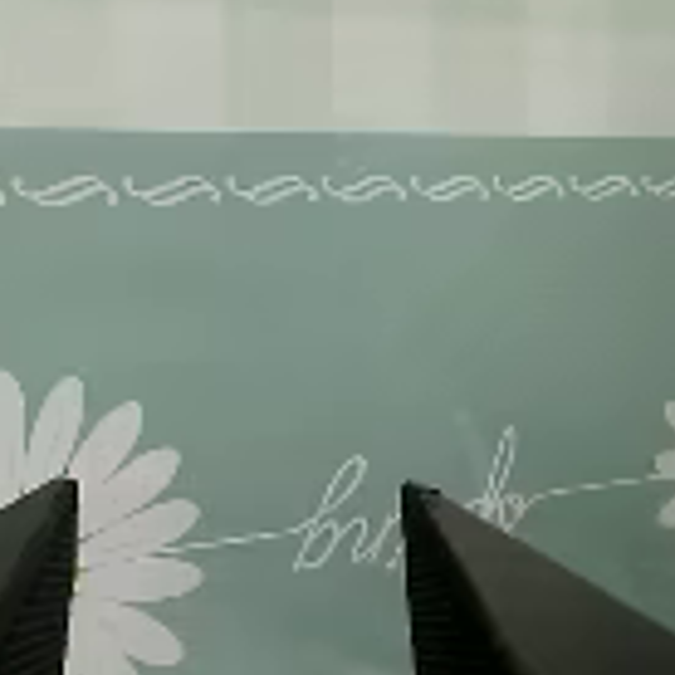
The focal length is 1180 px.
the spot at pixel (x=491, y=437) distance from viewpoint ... 428 mm
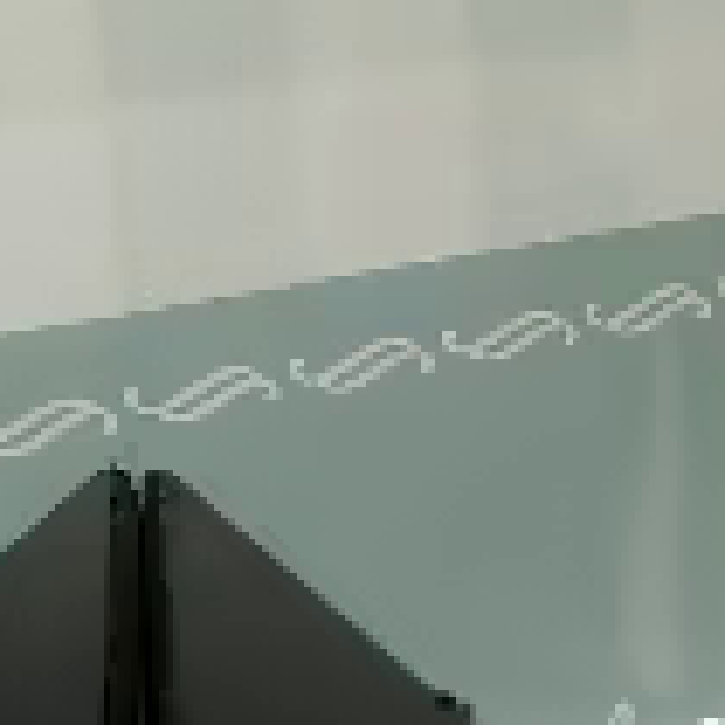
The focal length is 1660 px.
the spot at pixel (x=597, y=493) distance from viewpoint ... 372 mm
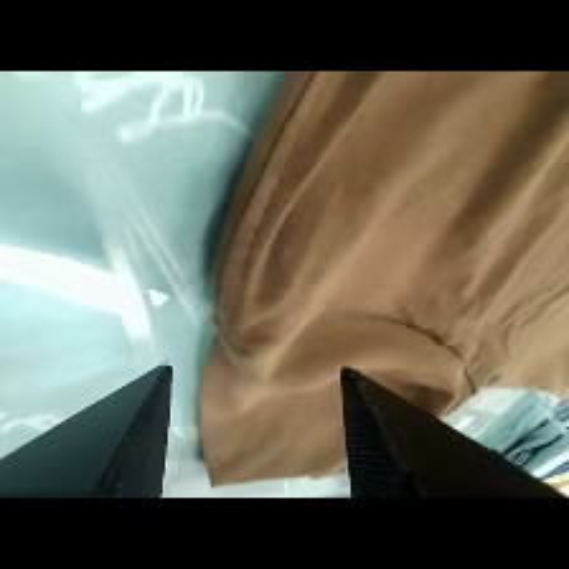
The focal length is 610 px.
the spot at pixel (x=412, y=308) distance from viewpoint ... 291 mm
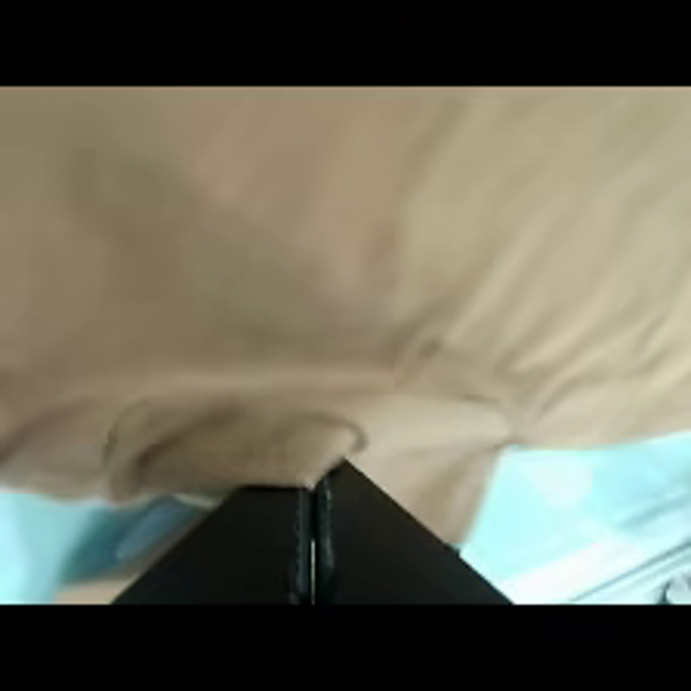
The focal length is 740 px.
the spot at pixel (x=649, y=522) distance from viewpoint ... 516 mm
